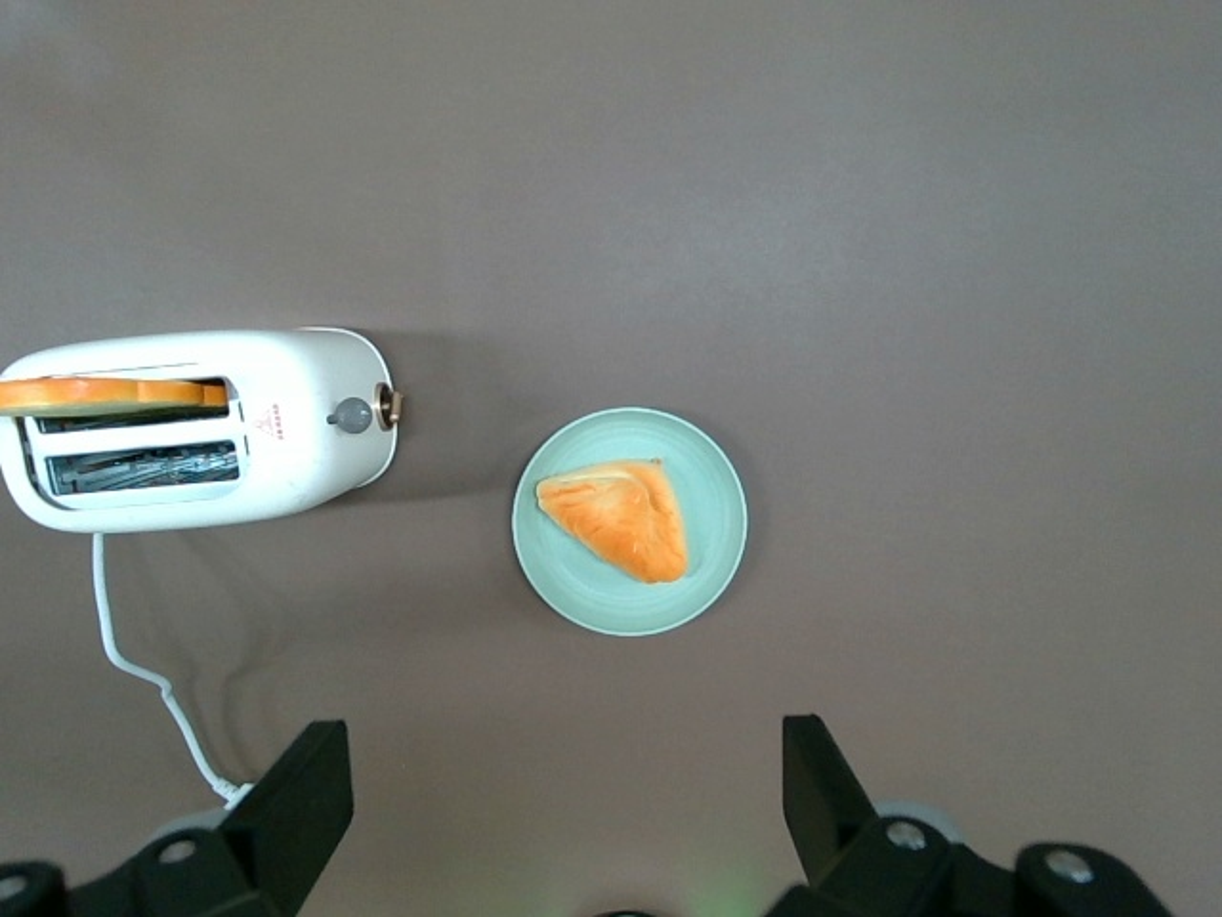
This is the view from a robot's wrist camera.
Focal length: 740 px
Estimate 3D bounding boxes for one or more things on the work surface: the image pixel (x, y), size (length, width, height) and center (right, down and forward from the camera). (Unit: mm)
1. light green plate: [566, 575]; [196, 195, 18]; [16, 55, 641] mm

